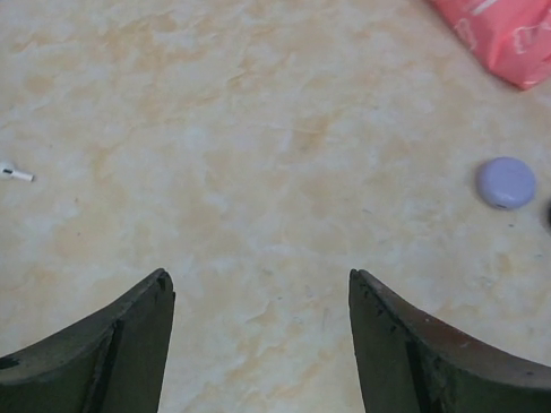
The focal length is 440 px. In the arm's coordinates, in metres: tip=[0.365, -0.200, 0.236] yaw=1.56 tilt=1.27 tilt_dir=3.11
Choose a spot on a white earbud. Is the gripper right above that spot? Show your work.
White earbud: pixel (6, 170)
Where the gripper would land: (253, 354)
Offset right in the image ≈ -0.218 m
Offset up in the image ≈ 0.153 m
Image right, in the arm's axes = (cos(yaw), sin(yaw)) = (cos(1.56), sin(1.56)) = (0.011, 1.000)
Image up, in the arm's axes = (-sin(yaw), cos(yaw)) = (-1.000, 0.011)
Move = offset right × image right + offset up × image up = -0.218 × (0.011, 1.000) + 0.153 × (-1.000, 0.011) = (-0.155, -0.216) m
Goal = tip + move = (0.365, -0.200) + (-0.155, -0.216) = (0.210, -0.416) m
Distance to move = √((-0.155)² + (-0.216)²) = 0.266 m
Lined up (within 0.02 m)? 0.266 ≥ 0.02, so no
